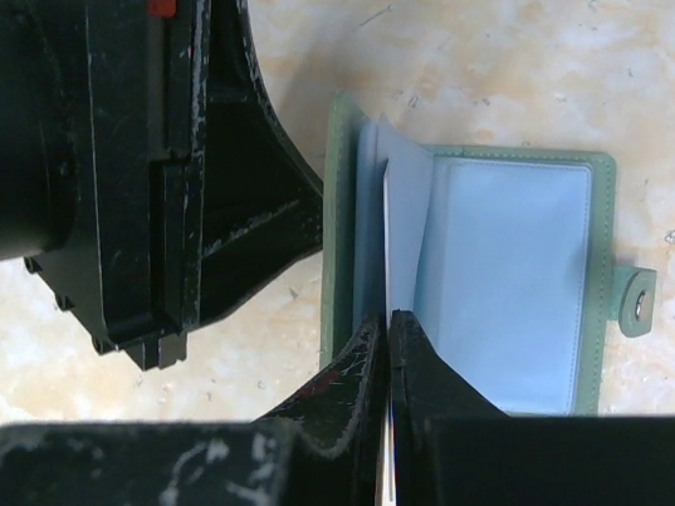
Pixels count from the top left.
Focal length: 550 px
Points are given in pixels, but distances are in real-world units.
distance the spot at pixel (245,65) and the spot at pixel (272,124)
20 mm
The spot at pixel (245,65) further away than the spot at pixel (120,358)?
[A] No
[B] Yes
A
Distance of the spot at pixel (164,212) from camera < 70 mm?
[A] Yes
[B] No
B
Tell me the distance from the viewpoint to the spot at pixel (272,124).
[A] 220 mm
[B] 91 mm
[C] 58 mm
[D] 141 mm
D
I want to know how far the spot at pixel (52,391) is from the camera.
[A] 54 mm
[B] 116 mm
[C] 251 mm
C
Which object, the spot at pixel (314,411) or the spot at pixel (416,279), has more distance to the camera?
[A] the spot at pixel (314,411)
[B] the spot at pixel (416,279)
B
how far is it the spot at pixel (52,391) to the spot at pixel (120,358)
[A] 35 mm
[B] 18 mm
A
